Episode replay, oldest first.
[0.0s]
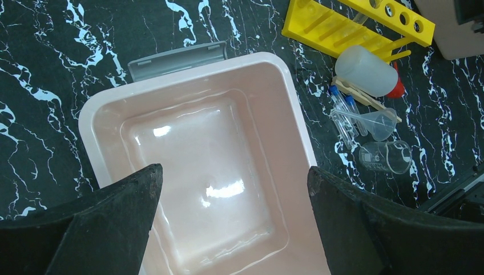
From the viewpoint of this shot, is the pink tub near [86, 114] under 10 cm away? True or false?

false

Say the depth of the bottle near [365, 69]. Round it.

41 cm

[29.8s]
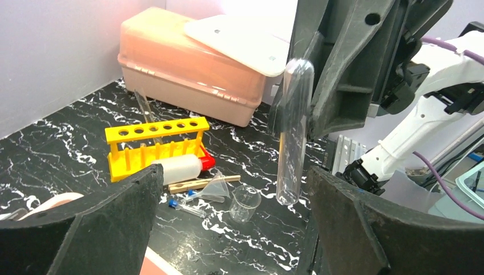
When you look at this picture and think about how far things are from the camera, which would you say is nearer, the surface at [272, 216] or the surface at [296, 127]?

the surface at [296, 127]

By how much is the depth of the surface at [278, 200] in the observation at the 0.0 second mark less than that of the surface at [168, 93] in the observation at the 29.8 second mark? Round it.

36 cm

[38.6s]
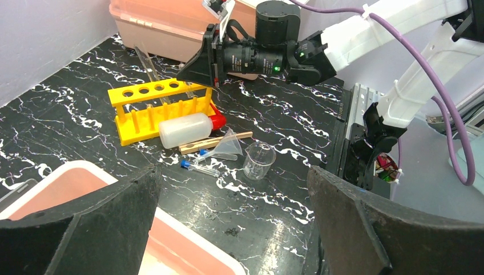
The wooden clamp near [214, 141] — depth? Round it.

56 cm

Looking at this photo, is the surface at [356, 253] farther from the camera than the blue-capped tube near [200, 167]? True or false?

false

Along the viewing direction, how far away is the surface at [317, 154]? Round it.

61 cm

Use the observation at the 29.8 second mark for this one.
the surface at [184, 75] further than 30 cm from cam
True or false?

true

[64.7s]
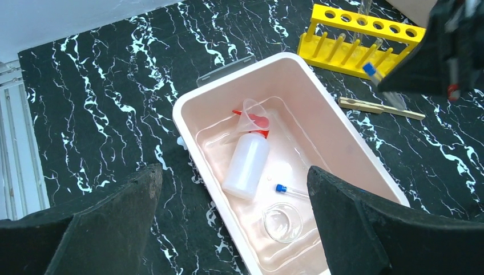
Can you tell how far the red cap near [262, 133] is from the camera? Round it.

44 cm

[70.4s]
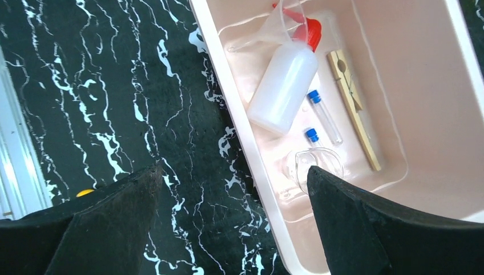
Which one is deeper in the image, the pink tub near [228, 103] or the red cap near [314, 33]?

the red cap

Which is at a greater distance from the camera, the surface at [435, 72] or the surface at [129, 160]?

the surface at [129, 160]

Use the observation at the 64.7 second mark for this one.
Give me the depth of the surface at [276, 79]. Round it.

41 cm

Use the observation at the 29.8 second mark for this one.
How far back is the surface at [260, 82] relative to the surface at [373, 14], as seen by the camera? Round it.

53 cm

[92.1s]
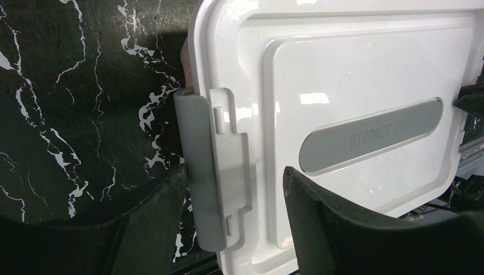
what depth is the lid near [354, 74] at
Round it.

17 cm

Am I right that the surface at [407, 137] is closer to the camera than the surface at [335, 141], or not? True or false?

false

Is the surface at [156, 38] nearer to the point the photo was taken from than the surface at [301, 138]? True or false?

false

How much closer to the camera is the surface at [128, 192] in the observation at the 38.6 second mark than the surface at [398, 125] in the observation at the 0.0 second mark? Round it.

41 cm

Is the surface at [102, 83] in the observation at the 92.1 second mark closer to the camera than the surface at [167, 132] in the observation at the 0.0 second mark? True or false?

true

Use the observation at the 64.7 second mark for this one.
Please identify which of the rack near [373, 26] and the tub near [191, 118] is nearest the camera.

the tub

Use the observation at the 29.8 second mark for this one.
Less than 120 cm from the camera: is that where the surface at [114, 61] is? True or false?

true

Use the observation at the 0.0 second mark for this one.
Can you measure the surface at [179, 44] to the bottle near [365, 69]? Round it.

31 cm

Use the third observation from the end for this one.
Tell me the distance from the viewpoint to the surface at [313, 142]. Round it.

43 cm

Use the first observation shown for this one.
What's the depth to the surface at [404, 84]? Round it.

52 cm

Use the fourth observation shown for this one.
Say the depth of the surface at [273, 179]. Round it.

45 cm

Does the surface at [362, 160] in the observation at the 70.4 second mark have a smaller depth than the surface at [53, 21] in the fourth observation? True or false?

true

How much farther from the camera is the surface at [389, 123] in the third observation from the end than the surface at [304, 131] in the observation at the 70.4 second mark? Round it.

16 cm

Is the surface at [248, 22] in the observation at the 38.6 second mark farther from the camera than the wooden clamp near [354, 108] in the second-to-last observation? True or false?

true

